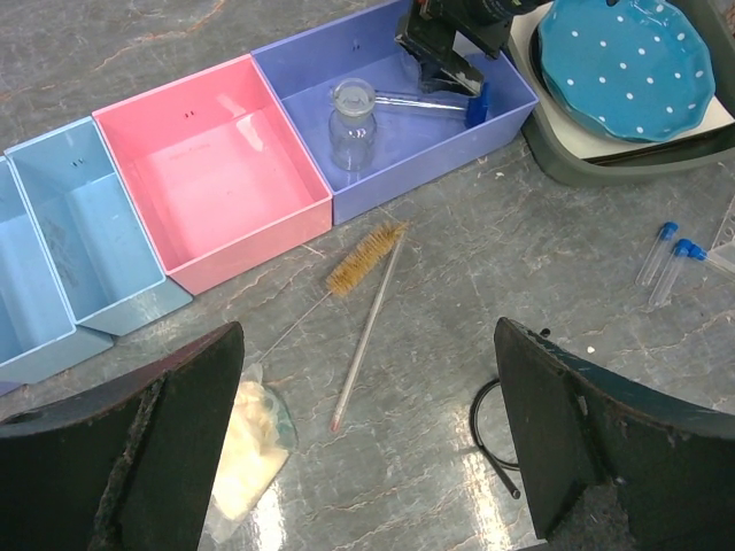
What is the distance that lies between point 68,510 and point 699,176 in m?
0.626

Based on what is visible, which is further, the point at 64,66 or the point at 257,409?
the point at 64,66

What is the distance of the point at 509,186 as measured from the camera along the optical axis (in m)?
0.484

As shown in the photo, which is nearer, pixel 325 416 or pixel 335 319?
pixel 325 416

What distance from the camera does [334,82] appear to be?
1.648ft

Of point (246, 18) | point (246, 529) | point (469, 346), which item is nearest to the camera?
point (246, 529)

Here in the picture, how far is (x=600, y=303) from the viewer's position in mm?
452

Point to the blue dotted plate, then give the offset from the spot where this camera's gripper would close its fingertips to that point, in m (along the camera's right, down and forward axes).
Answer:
(626, 63), offset (0.274, -0.249, 0.332)

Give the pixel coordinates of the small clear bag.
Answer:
[247,436]

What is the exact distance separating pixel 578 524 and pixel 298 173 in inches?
16.55

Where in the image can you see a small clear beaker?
(350,115)

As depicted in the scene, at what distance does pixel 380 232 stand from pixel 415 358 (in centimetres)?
12.4

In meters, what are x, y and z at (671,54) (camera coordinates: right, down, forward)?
(0.328, -0.246, 0.492)

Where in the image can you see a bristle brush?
[365, 246]

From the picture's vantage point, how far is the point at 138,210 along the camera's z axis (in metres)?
0.364

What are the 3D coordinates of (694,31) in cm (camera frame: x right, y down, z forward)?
(35.0, -26.8, 48.7)

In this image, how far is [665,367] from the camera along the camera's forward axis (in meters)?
0.438

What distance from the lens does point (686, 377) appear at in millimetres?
437

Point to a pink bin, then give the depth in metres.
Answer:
(219, 185), 0.453 metres

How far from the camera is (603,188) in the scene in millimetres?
492

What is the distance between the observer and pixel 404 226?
44.9cm

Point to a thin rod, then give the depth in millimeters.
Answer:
(368, 333), 421 millimeters

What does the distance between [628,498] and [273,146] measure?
0.458 meters
